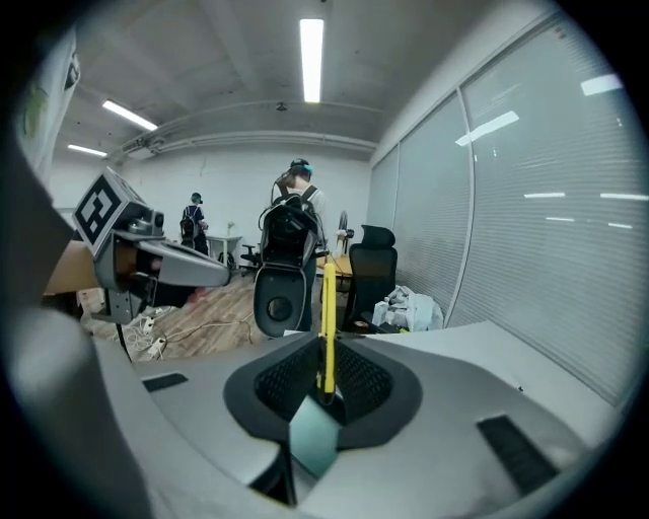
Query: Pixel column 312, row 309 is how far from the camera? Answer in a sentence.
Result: The camera is separated from pixel column 312, row 309 by 2050 millimetres.
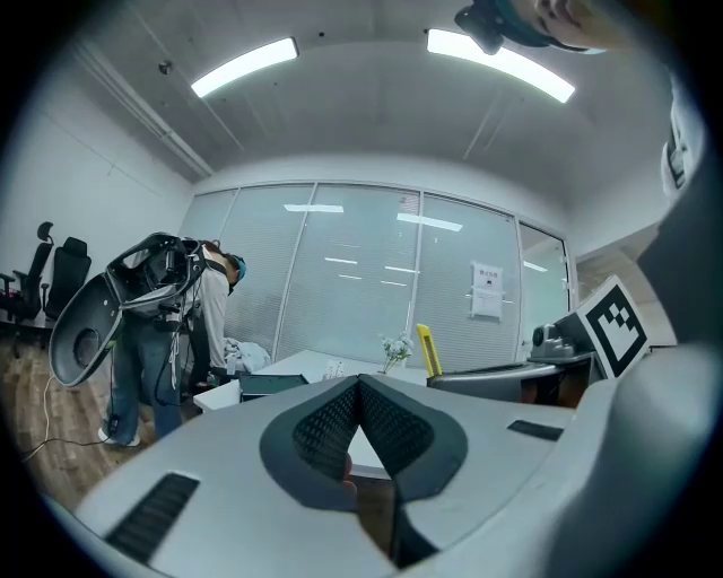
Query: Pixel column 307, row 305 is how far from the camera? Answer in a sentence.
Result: The camera is separated from pixel column 307, row 305 by 1457 millimetres.
